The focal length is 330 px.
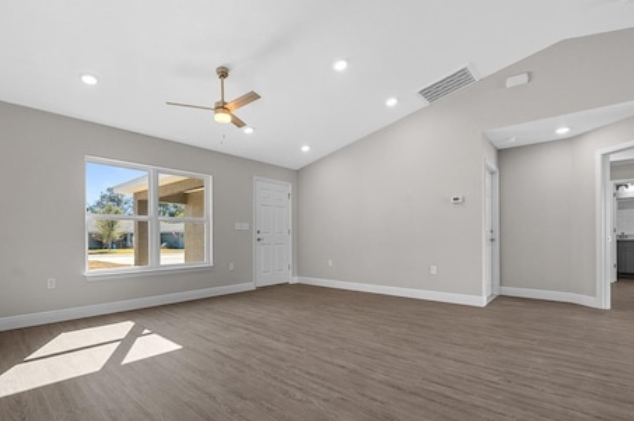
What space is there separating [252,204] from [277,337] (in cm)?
357

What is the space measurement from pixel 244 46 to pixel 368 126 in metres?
3.04

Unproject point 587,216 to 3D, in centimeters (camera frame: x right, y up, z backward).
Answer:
(384, -13, -509)

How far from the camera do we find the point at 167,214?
5053mm

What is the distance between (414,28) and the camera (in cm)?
374

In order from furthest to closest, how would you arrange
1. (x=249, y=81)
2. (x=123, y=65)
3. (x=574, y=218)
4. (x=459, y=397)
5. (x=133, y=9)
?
(x=574, y=218)
(x=249, y=81)
(x=123, y=65)
(x=133, y=9)
(x=459, y=397)

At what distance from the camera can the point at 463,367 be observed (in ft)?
8.46

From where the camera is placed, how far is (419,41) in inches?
155

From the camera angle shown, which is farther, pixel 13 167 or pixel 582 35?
pixel 582 35

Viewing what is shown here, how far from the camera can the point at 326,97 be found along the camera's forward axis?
473cm

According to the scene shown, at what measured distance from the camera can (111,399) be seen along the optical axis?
1.90 meters

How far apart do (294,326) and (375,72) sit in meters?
3.27

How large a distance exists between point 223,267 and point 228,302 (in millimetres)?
943

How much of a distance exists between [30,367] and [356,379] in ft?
8.52

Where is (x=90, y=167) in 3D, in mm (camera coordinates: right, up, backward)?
(-3086, 565, -4287)

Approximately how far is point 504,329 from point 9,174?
581 centimetres

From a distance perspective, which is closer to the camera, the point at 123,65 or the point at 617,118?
the point at 123,65

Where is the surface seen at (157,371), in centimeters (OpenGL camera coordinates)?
(-124, -125, -233)

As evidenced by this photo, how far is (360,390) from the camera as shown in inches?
83.8

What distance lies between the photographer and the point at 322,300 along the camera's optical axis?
209 inches

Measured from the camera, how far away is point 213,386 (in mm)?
2112

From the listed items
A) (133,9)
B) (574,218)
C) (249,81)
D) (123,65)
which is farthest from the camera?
(574,218)

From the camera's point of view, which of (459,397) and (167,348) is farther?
(167,348)
